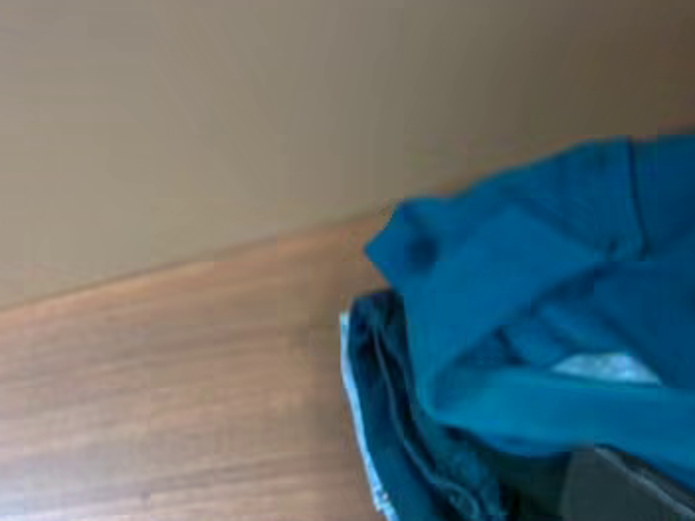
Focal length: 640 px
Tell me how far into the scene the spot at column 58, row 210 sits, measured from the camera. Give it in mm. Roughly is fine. 570
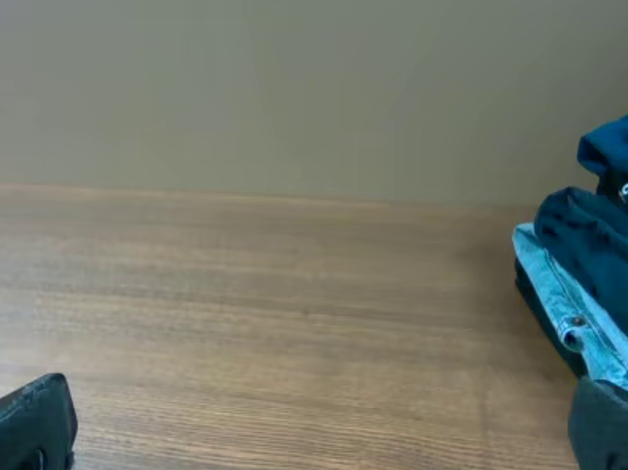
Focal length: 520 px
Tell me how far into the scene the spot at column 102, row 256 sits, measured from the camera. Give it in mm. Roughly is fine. 518
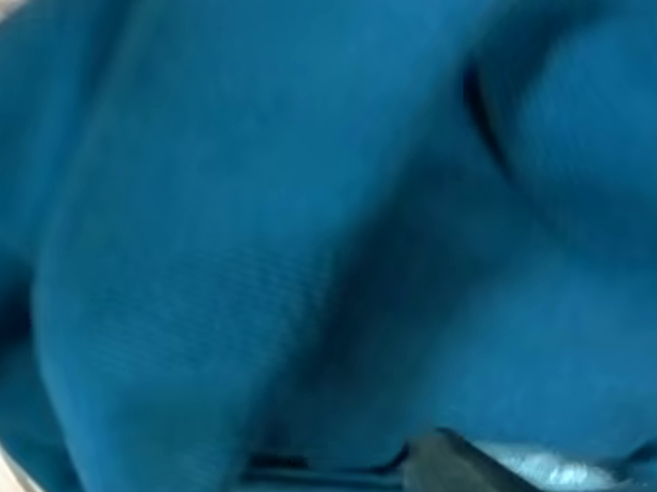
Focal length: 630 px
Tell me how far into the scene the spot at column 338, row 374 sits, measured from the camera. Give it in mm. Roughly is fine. 176
